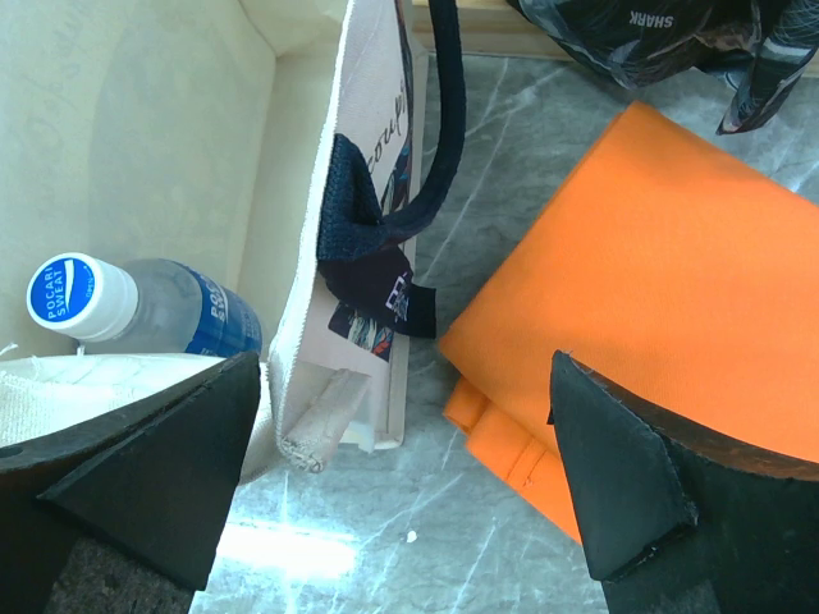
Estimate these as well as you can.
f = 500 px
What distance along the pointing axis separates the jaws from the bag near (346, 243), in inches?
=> 0.9
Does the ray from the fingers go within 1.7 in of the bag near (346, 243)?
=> yes
